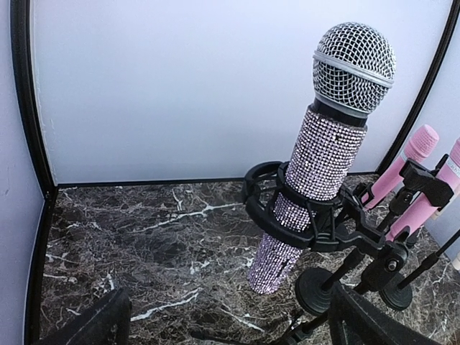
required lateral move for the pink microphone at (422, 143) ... Right.
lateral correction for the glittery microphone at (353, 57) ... 0.063 m right.
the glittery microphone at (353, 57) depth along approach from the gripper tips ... 0.056 m.
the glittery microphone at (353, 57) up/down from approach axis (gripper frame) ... 0.098 m up.
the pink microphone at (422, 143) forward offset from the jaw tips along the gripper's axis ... 0.232 m.
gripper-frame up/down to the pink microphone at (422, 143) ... 0.009 m up.
